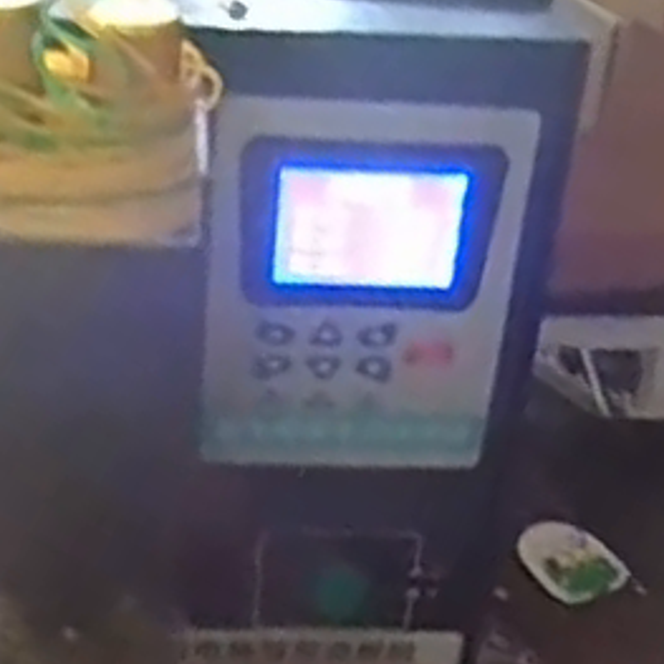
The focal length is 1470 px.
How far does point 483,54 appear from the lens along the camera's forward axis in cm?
47.4

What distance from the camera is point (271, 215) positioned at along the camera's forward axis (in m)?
0.50

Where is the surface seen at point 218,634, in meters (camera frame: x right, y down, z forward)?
(-0.047, 0.124, 0.607)

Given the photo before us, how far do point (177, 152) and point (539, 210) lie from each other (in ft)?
0.60

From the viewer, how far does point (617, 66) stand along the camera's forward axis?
81.7 cm

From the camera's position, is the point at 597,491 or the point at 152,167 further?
the point at 597,491

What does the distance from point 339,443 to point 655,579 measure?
12.84 inches

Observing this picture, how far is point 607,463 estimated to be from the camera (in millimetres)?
862

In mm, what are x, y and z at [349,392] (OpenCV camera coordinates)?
(6, 22, 540)

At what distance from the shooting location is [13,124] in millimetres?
349

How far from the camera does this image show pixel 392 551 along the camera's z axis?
596 mm

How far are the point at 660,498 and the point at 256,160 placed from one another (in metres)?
0.45

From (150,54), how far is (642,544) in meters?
0.57

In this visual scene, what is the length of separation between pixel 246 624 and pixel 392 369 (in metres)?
0.13

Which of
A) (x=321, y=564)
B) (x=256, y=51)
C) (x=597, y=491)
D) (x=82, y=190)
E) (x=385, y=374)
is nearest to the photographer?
(x=82, y=190)

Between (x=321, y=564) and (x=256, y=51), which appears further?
(x=321, y=564)

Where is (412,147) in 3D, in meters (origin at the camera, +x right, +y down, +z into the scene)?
(0.027, -0.062, 0.491)

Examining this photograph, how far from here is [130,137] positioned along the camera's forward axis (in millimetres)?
350

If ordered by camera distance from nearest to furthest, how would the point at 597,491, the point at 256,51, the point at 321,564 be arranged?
1. the point at 256,51
2. the point at 321,564
3. the point at 597,491

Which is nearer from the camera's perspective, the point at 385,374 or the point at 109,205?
the point at 109,205

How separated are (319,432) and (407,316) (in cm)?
5.9

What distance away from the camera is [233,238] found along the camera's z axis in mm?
503

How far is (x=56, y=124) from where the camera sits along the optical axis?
1.145 ft
